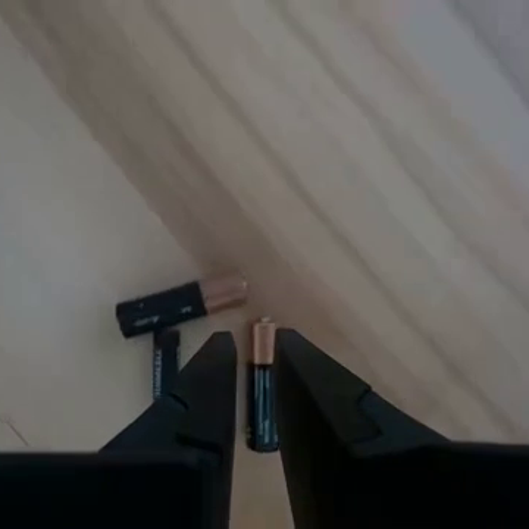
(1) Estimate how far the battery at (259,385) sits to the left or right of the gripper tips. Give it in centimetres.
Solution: right by 1.3cm
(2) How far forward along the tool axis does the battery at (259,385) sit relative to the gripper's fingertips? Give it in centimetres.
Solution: 5.4cm
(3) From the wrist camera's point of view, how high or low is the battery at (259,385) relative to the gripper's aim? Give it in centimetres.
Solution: down by 4.7cm
